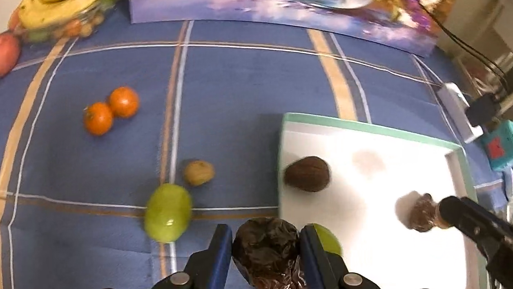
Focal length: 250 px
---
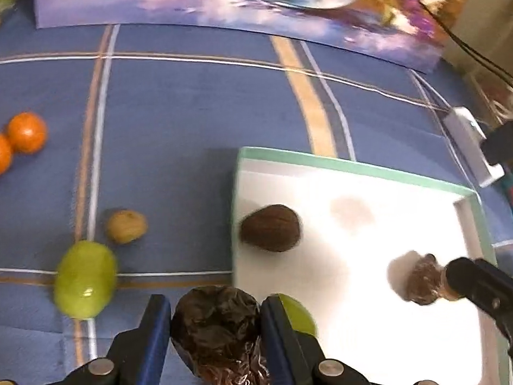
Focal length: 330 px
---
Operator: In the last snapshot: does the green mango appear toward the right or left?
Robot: left
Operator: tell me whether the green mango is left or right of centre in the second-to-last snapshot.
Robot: left
